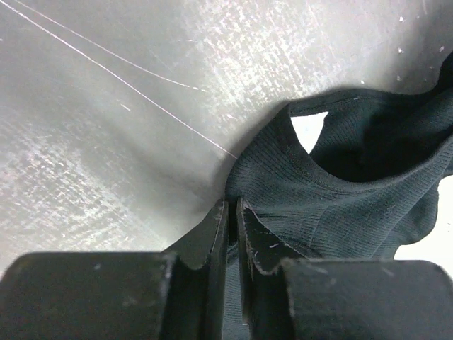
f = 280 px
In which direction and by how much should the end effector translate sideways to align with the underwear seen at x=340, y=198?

2.3 in to the right

